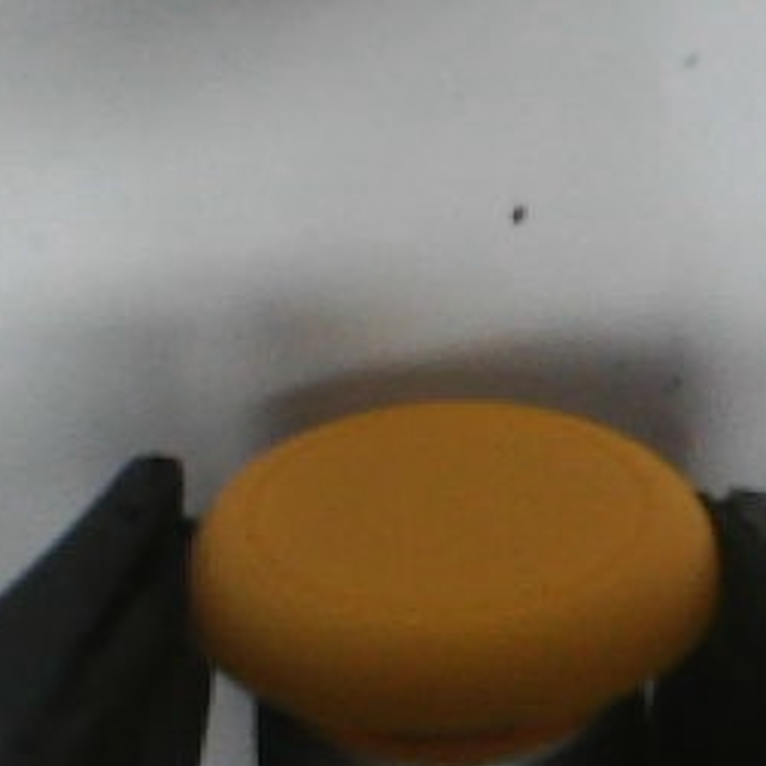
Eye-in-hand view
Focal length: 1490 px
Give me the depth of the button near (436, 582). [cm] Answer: 10.1
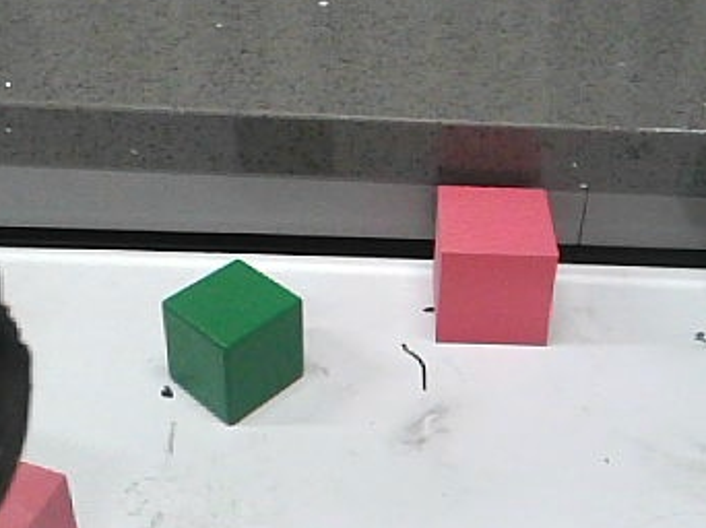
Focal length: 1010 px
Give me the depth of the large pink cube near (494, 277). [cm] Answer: 51.0
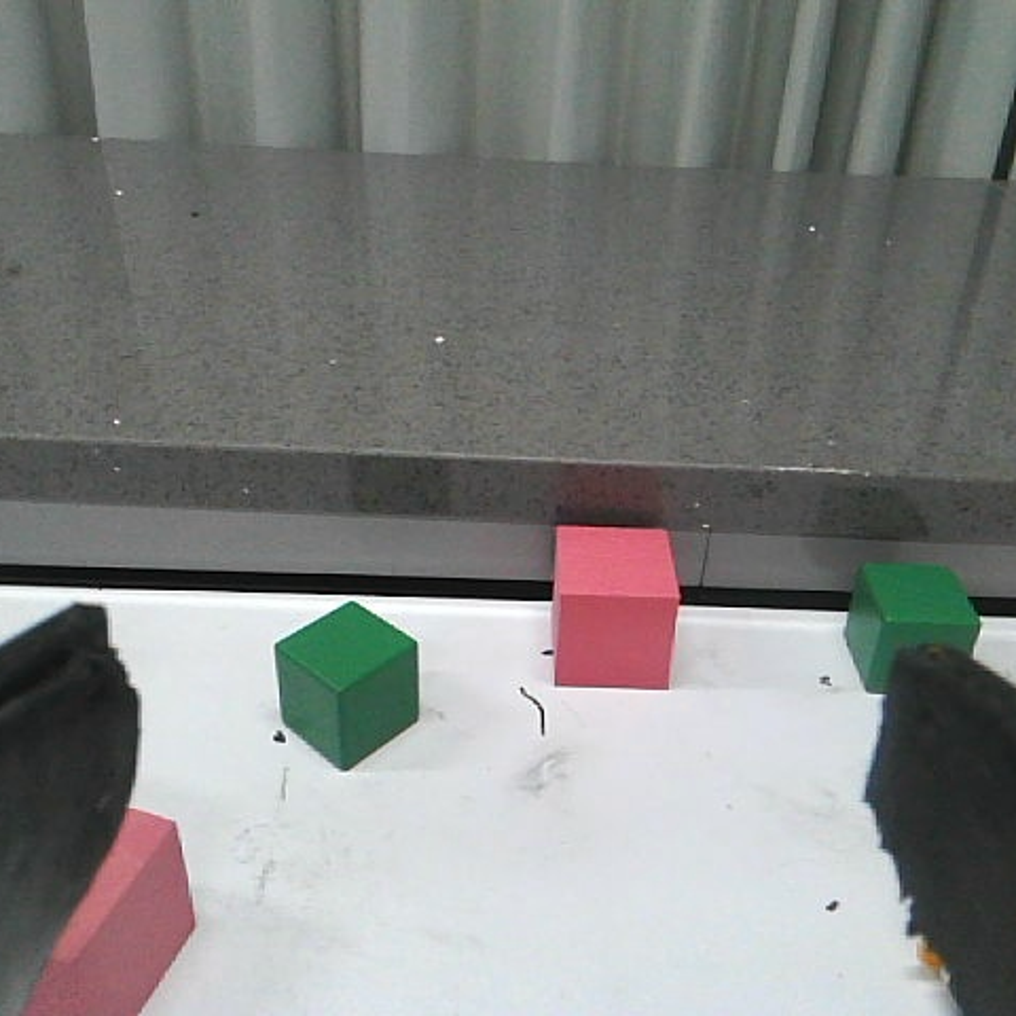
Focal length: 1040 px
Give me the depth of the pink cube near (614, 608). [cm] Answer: 50.8
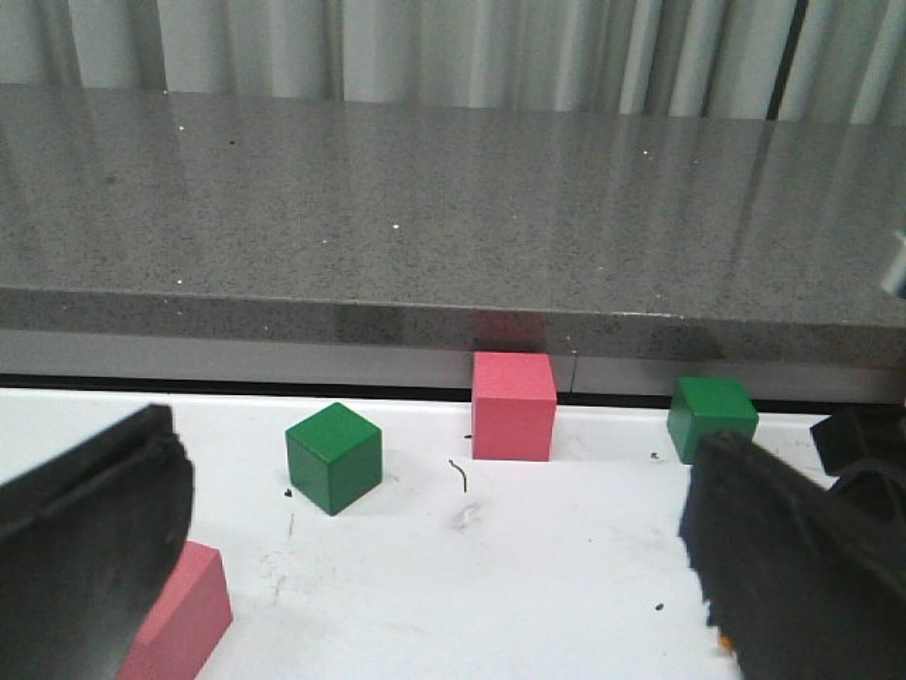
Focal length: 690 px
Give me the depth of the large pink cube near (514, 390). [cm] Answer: 51.3
